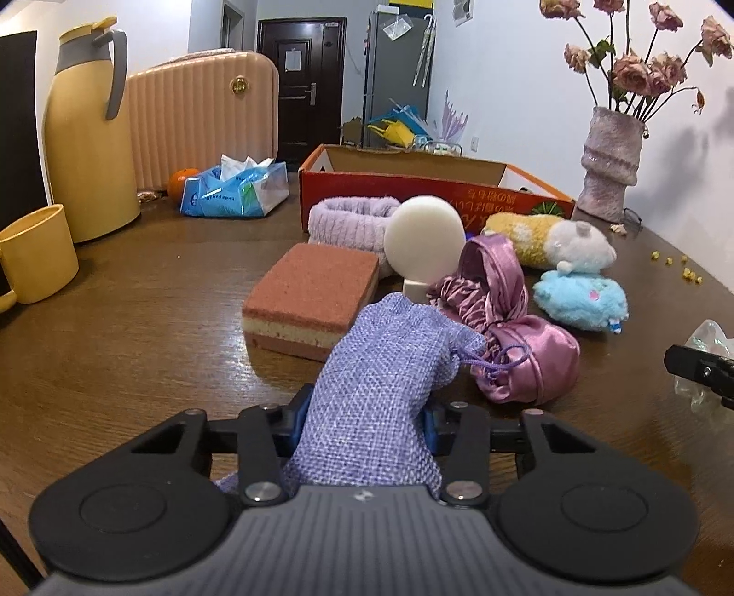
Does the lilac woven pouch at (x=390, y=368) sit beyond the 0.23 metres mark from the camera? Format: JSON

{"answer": false}

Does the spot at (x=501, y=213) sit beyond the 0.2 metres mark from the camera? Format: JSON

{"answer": true}

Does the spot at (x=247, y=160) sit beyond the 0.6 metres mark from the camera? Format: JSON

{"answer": false}

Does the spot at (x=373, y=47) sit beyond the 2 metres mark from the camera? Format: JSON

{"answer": true}

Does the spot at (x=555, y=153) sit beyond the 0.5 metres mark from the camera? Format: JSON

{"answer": true}

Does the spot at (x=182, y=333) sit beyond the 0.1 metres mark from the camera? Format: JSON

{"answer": true}

